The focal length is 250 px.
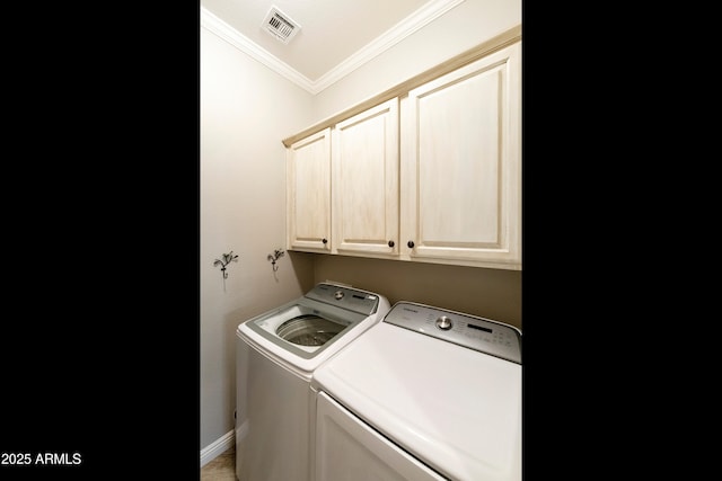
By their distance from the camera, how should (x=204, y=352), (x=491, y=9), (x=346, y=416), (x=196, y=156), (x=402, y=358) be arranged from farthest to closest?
(x=204, y=352)
(x=491, y=9)
(x=402, y=358)
(x=346, y=416)
(x=196, y=156)

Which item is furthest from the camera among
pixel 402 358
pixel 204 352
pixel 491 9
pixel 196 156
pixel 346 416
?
pixel 204 352

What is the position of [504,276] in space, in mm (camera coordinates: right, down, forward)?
(629, 158, 1104)

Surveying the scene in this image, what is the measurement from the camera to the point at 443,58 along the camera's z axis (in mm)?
1279

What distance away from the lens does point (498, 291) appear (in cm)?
112

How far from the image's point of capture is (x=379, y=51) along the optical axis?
4.91 feet

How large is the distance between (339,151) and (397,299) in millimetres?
889

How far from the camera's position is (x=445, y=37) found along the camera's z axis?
1.25 meters

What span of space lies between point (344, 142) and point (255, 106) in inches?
25.3

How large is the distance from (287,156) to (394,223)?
3.12 feet

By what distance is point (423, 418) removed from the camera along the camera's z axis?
64 centimetres

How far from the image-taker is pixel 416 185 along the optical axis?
1.06 meters

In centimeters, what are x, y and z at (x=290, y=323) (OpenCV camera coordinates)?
(-38, 45, 136)

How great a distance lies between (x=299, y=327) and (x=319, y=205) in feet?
2.27

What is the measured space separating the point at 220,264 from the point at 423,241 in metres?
1.08

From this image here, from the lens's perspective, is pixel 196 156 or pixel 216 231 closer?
pixel 196 156

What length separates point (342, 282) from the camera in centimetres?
175

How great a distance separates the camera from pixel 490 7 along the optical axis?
1.10m

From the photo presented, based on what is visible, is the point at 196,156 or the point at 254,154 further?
the point at 254,154

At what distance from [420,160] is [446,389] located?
83 centimetres

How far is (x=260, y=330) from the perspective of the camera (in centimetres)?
114

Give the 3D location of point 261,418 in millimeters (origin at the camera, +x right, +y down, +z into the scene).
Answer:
(-398, 710, 1005)

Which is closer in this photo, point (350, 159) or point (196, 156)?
point (196, 156)
